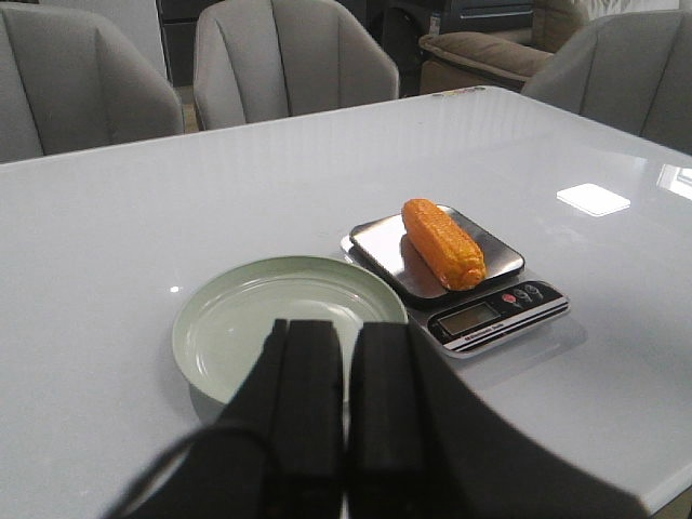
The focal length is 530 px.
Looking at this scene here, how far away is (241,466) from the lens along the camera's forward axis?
68 millimetres

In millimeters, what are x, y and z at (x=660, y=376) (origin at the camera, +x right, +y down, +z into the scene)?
(261, 118, 446)

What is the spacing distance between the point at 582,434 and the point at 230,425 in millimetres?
391

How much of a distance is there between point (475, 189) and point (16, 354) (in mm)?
566

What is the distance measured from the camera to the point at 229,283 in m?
0.507

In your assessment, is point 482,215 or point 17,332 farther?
point 482,215

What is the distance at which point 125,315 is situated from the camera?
50.0cm

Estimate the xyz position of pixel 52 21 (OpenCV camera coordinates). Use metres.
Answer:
(-0.561, -0.409, 1.018)

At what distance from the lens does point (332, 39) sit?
1.262 m

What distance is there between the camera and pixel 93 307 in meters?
0.509

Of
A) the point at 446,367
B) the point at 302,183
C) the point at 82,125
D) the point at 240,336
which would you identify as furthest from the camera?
the point at 82,125

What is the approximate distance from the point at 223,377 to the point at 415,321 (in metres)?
0.168

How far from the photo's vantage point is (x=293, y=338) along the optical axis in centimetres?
10.4

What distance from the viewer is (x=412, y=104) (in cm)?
105.8

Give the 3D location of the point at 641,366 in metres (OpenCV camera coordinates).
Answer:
(0.252, 0.111, 0.457)

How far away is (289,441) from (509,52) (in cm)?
186.2

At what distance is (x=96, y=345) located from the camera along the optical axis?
466 mm

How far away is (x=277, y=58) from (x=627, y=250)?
2.999 feet

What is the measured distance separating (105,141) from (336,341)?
1115 millimetres

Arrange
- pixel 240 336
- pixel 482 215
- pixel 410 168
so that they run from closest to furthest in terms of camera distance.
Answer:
pixel 240 336 → pixel 482 215 → pixel 410 168

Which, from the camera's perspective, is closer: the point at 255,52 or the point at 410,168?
the point at 410,168

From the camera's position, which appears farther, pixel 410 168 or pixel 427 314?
pixel 410 168

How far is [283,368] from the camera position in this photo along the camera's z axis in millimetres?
95
